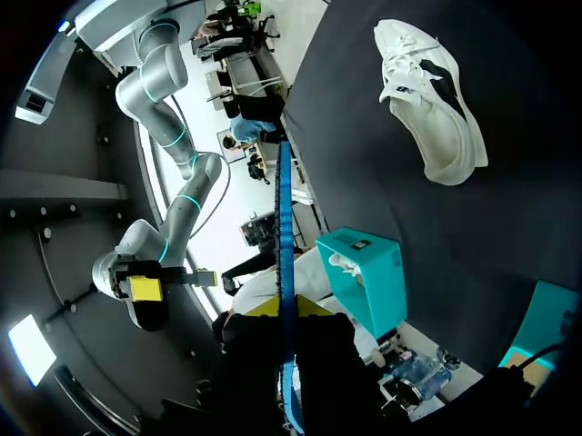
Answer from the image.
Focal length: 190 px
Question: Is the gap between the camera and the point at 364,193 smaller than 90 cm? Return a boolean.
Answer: true

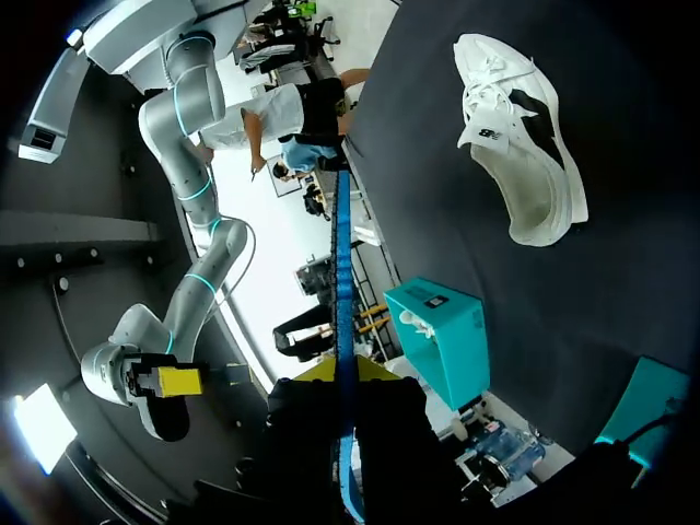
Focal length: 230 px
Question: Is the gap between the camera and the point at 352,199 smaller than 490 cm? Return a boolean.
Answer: true

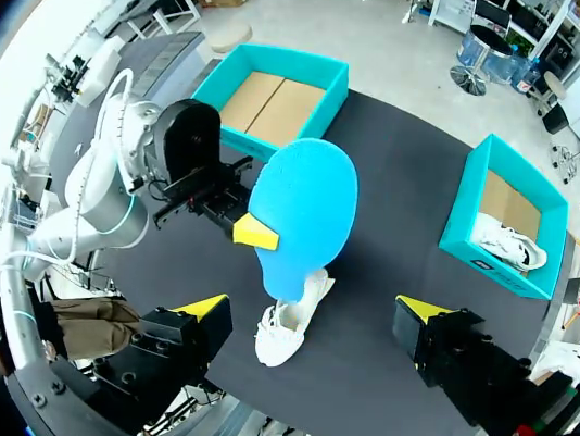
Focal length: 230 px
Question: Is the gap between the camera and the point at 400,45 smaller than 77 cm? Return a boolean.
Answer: false

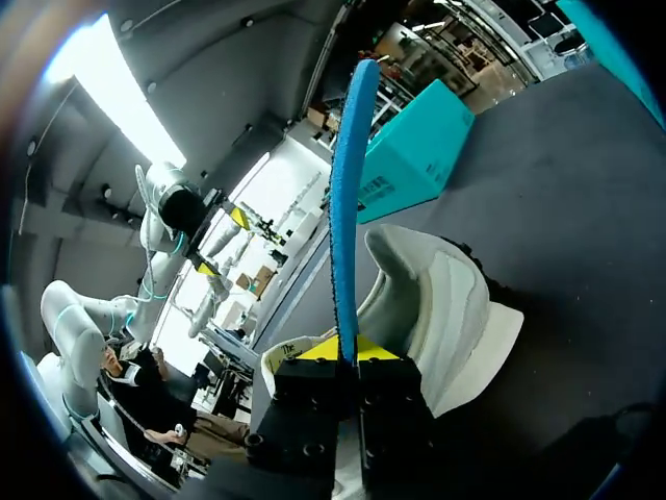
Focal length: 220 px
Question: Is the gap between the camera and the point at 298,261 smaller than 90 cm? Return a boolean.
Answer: false

